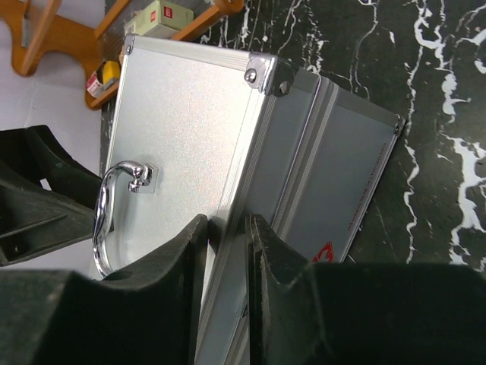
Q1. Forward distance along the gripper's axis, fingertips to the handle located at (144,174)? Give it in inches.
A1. 1.5 in

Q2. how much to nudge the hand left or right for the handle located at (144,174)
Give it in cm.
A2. left 5.1 cm

